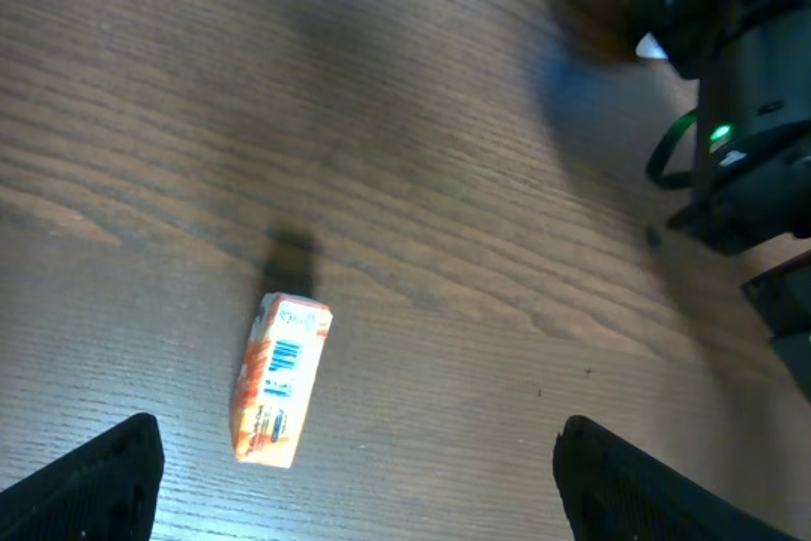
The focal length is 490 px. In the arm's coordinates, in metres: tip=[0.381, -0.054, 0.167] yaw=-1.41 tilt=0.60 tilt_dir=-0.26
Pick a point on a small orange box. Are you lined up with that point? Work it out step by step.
Small orange box: pixel (293, 322)
Going straight down, the gripper lands at: (276, 369)
Error right in the image ≈ 0.007 m
Error up in the image ≈ 0.020 m
Image right, in the arm's axes = (cos(yaw), sin(yaw)) = (cos(-1.41), sin(-1.41)) = (0.160, -0.987)
Image up, in the arm's axes = (-sin(yaw), cos(yaw)) = (0.987, 0.160)
Move = error right × image right + error up × image up = 0.007 × (0.160, -0.987) + 0.020 × (0.987, 0.160) = (0.021, -0.004) m
Target = tip + move = (0.381, -0.054) + (0.021, -0.004) = (0.402, -0.058) m
Distance to move = √(0.021² + (-0.004)²) = 0.021 m
Lined up (within 0.02 m)? 0.021 ≥ 0.02, so no
